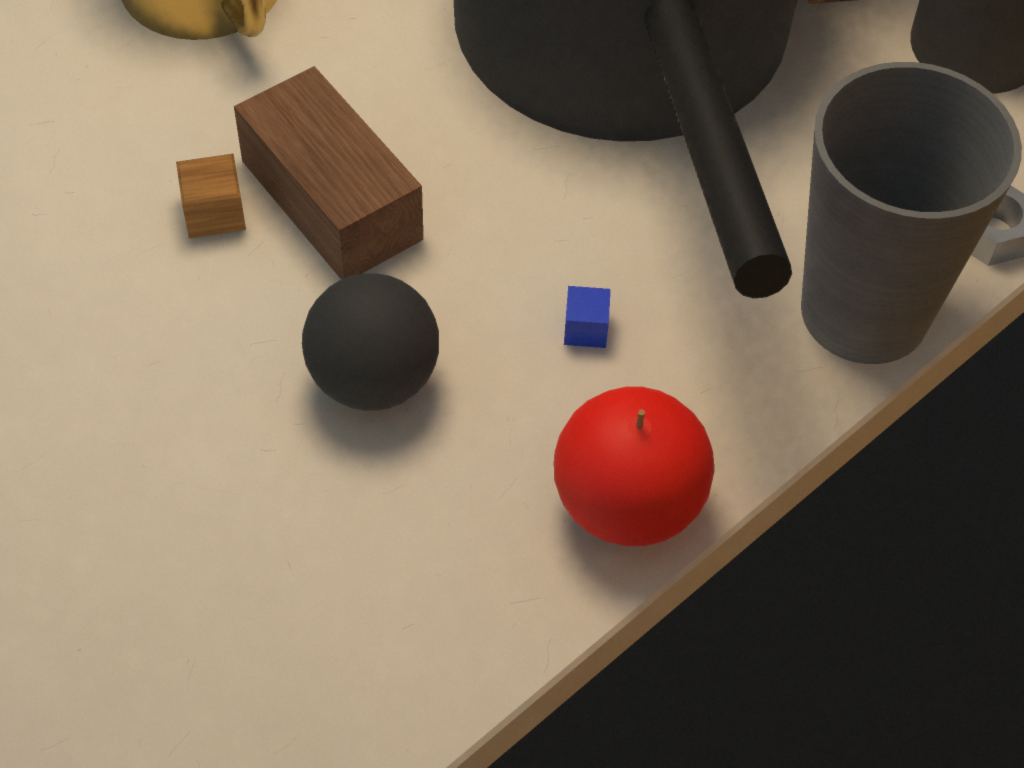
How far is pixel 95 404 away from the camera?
77.8 cm

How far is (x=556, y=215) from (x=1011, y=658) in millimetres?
916

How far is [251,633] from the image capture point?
2.366 ft

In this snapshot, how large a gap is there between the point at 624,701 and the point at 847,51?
2.614ft

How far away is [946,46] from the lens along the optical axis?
873mm

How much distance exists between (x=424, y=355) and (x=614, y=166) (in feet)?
0.535

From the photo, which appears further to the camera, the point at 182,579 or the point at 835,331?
the point at 835,331

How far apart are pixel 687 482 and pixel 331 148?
0.227 meters

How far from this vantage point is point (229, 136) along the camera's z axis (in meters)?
0.862

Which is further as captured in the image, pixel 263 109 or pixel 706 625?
pixel 706 625

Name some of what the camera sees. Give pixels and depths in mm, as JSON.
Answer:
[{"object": "cup", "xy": [906, 164], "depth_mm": 777}]

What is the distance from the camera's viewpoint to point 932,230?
27.69 inches

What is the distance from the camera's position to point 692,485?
0.710 m

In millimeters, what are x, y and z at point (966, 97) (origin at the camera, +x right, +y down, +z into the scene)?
(181, -114, 739)

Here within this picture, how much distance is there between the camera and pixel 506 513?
75.3 centimetres

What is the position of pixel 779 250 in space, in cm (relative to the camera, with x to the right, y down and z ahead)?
(9.8, -4.9, 67.5)

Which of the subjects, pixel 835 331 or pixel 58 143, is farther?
pixel 58 143

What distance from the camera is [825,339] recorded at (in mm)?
796
